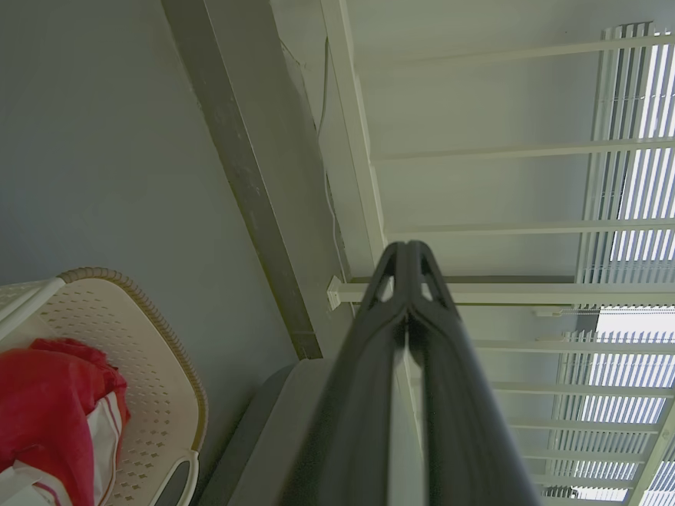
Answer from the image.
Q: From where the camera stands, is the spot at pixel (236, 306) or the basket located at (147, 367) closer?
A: The basket located at (147, 367)
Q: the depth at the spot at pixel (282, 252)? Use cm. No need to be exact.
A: 87 cm
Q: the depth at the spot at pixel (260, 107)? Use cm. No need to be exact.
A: 77 cm
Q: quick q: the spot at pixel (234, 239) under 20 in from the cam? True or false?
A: False
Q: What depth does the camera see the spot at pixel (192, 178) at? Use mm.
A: 697 mm
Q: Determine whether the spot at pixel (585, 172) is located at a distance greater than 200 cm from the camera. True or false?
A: False
